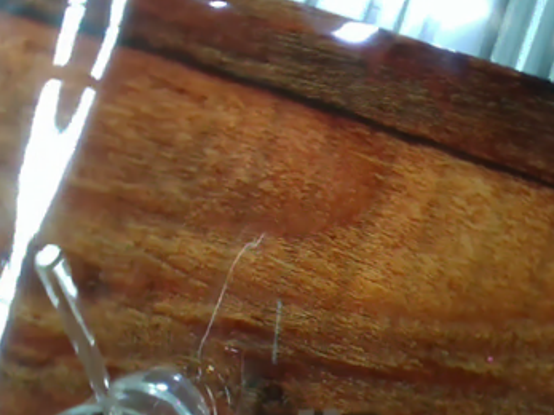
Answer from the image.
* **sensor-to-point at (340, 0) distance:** 0.465 m
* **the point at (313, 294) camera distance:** 0.464 m
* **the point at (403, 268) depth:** 0.458 m
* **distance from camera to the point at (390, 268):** 0.459 m
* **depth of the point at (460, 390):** 0.455 m
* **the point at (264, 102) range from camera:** 0.467 m
